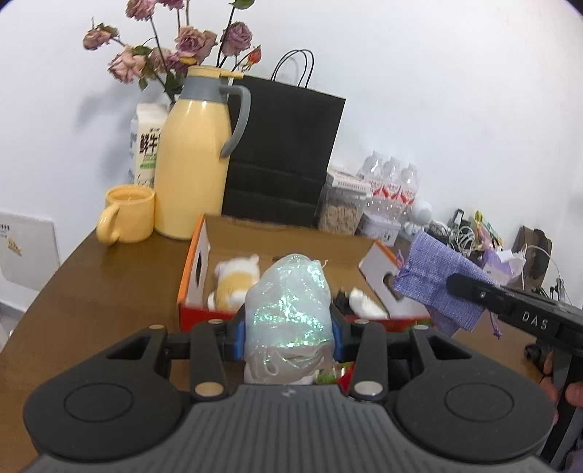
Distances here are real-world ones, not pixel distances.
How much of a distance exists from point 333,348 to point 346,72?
712mm

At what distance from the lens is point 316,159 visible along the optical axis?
59.2cm

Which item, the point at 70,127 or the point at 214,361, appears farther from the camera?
the point at 70,127

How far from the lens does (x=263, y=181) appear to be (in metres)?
0.60

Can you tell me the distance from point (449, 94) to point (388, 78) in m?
0.23

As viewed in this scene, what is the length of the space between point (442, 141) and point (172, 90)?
77.3 centimetres

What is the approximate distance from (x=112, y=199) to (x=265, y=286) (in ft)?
1.28

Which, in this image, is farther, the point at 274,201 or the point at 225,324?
the point at 274,201

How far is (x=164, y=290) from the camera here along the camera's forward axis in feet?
1.13

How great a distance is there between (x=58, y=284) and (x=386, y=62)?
87.6 cm

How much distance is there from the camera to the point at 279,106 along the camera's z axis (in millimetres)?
538

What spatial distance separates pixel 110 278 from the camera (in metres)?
0.33

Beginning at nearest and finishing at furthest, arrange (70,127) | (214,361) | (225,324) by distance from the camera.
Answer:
1. (214,361)
2. (225,324)
3. (70,127)

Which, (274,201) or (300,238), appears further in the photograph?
(274,201)

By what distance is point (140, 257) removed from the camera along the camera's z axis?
39.4 centimetres

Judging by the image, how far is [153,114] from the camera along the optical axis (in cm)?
45.4

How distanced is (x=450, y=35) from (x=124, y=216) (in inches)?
39.76

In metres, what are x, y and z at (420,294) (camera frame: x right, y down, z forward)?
(0.119, 0.047, 0.225)

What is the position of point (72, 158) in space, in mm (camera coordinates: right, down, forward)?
(-638, -249, 580)

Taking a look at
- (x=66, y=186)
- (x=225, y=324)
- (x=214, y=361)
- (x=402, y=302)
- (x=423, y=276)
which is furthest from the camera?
(x=66, y=186)

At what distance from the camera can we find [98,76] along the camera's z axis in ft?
1.62

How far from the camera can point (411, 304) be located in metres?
0.38

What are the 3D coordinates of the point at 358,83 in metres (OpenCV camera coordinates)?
(0.183, -0.427, 0.623)
